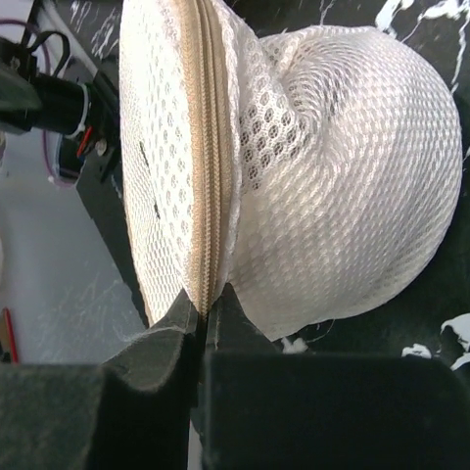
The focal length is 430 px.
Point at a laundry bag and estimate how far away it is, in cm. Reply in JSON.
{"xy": [292, 127], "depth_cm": 11.8}
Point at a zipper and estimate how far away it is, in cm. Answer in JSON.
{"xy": [203, 48], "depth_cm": 11.1}
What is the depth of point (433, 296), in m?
0.21
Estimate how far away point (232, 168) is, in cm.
10.6
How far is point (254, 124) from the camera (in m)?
0.11
